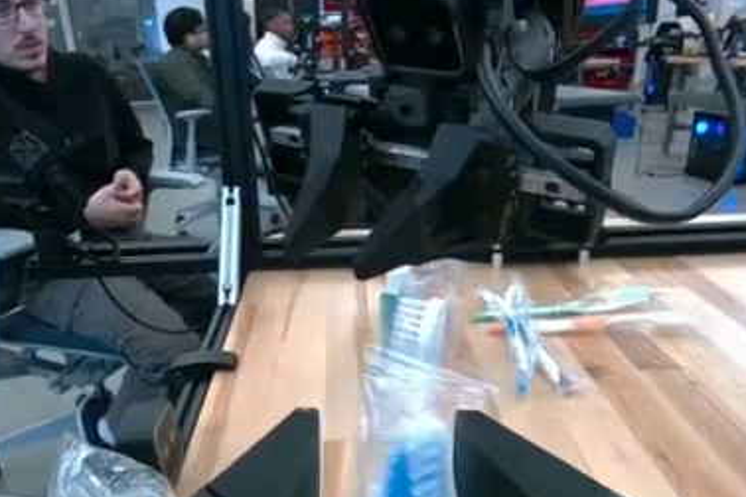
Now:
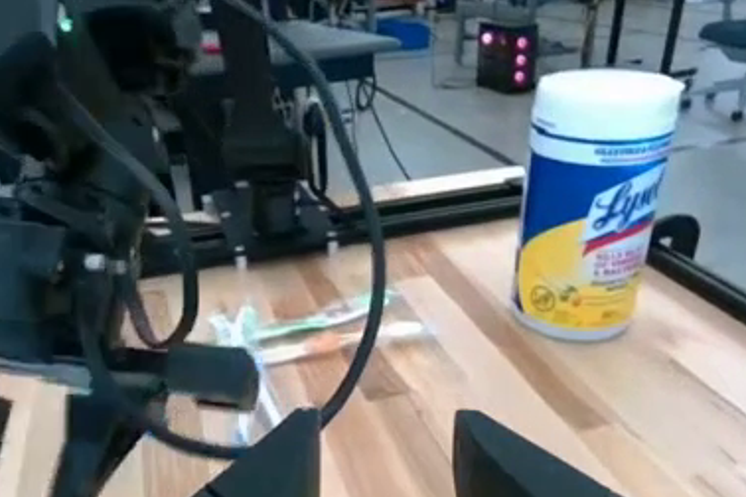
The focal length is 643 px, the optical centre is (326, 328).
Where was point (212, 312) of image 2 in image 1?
[479, 287]
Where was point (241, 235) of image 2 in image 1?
[497, 238]
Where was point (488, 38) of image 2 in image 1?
[703, 127]
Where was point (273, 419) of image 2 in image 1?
[551, 371]
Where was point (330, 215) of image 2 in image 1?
[581, 230]
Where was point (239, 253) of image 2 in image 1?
[496, 250]
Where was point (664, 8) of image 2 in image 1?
out of view
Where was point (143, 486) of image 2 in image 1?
[434, 400]
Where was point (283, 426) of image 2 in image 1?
on the gripper
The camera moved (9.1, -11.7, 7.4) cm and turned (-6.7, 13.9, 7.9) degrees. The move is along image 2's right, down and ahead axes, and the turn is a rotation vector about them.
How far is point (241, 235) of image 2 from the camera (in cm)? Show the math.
Match in image 1: (497, 238)
Lens distortion: small
With the camera's turn undone = (497, 238) rotated by (6.7, -13.9, -7.9) degrees = (321, 152)
Disparity in y = 152 - 235 = -83 px
Pixels from centre = 152 - 328 = -176 px
Depth = (focal length × move down - pixels from centre × move ahead) / disparity = (643 × (-11.7) - (-176) × 7.4) / (-83) = (-7523.1 - (-1302.4)) / (-83) = -6220.7 / (-83) = 74.9 cm
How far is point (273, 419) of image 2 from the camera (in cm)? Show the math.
Match in image 1: (551, 371)
Lens distortion: small
With the camera's turn undone = (551, 371) rotated by (6.7, -13.9, -7.9) degrees = (386, 276)
Disparity in y = 276 - 419 = -143 px
Pixels from centre = 276 - 328 = -52 px
Depth = (focal length × move down - pixels from centre × move ahead) / disparity = (643 × (-11.7) - (-52) × 7.4) / (-143) = (-7523.1 - (-384.8)) / (-143) = -7138.3 / (-143) = 49.9 cm
